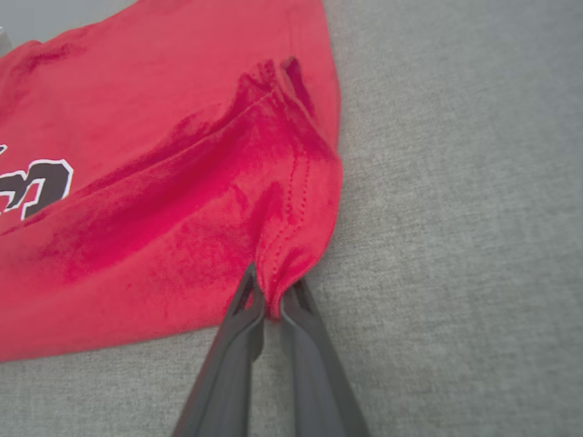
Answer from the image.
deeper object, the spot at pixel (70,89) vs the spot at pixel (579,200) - the spot at pixel (70,89)
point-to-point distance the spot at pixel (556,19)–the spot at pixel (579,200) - 72 mm
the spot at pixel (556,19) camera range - 113 mm
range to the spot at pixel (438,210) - 96 mm
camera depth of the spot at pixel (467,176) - 98 mm
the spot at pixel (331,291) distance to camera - 93 mm
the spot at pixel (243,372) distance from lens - 61 mm
